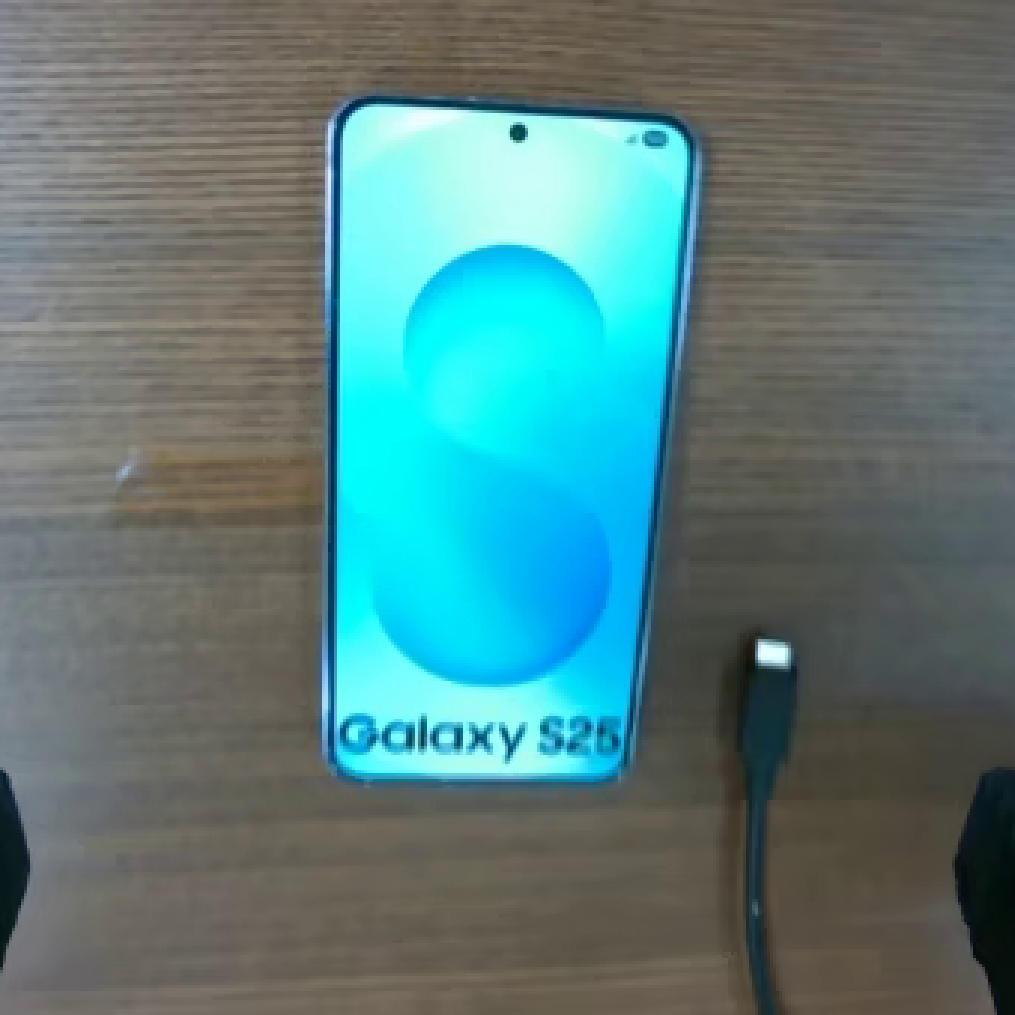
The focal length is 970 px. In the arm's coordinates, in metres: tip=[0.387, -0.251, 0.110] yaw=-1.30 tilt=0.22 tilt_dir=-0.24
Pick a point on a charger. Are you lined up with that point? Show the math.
Charger: pixel (768, 682)
Where the gripper would land: (439, 504)
Gap right in the picture ≈ 0.076 m
Gap up in the picture ≈ -0.046 m
Picture right, in the arm's axes = (cos(yaw), sin(yaw)) = (cos(-1.30), sin(-1.30)) = (0.267, -0.964)
Picture up, in the arm's axes = (-sin(yaw), cos(yaw)) = (0.964, 0.267)
Move = gap right × picture right + gap up × picture up = 0.076 × (0.267, -0.964) + (-0.046) × (0.964, 0.267) = (-0.024, -0.086) m
Goal = tip + move = (0.387, -0.251) + (-0.024, -0.086) = (0.363, -0.337) m
Length of the move = √((-0.024)² + (-0.086)²) = 0.089 m
Lined up (within 0.02 m)? 0.089 ≥ 0.02, so no
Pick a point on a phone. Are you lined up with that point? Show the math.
Phone: pixel (506, 431)
Where the gripper would land: (439, 504)
Gap right in the picture ≈ 0.014 m
Gap up in the picture ≈ 0.016 m
Picture right, in the arm's axes = (cos(yaw), sin(yaw)) = (cos(-1.30), sin(-1.30)) = (0.267, -0.964)
Picture up, in the arm's axes = (-sin(yaw), cos(yaw)) = (0.964, 0.267)
Move = gap right × picture right + gap up × picture up = 0.014 × (0.267, -0.964) + 0.016 × (0.964, 0.267) = (0.019, -0.009) m
Goal = tip + move = (0.387, -0.251) + (0.019, -0.009) = (0.406, -0.260) m
Length of the move = √(0.019² + (-0.009)²) = 0.021 m
Lined up (within 0.02 m)? 0.021 ≥ 0.02, so no
